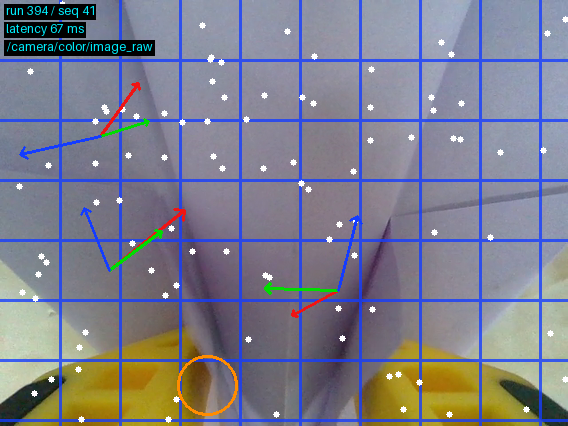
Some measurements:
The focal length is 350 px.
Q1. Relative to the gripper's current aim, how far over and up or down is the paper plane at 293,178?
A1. Right: 0.2 cm and up: 4.6 cm

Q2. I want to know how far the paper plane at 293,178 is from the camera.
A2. 7.5 cm

